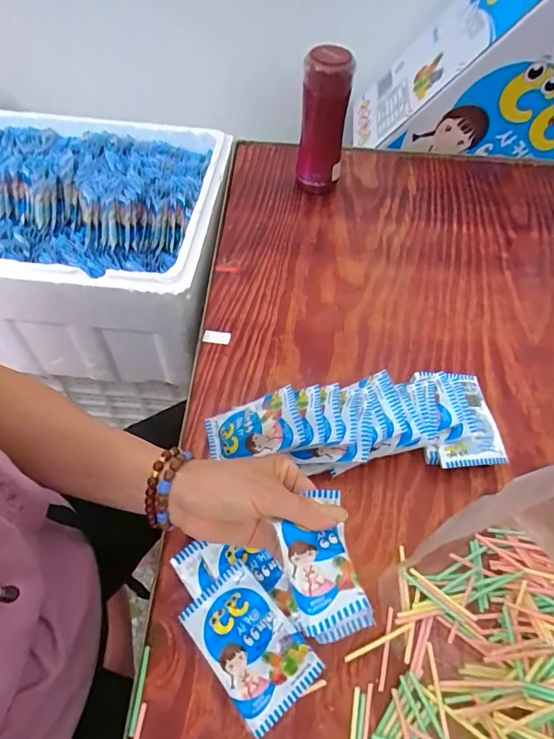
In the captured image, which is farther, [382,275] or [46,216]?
[46,216]

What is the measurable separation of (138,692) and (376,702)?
0.611 ft

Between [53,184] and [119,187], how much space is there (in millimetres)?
142

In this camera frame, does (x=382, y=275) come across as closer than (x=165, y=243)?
Yes

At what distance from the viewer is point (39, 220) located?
0.787 metres

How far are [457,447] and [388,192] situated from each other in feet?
1.444

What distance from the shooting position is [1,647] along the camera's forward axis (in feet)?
0.859

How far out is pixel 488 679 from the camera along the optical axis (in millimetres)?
357

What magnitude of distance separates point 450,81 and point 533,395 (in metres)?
0.512

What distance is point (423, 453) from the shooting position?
1.523ft

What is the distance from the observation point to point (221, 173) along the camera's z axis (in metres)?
0.723

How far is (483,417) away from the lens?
1.542 ft

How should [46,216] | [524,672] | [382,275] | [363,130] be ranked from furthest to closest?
[363,130], [46,216], [382,275], [524,672]

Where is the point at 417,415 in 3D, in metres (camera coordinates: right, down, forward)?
(0.141, 0.046, 0.449)

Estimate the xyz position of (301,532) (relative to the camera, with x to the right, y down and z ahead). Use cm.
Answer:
(1.7, 11.6, 31.9)

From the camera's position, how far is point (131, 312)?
0.594 m

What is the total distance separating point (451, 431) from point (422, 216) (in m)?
0.399

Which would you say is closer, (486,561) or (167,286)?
(486,561)

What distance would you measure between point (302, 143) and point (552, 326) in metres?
0.451

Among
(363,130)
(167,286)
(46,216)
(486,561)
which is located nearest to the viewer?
(486,561)

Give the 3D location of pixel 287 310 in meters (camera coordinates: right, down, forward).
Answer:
(0.013, -0.076, 0.573)

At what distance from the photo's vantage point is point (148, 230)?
0.735m

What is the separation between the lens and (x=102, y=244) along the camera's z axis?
762 mm
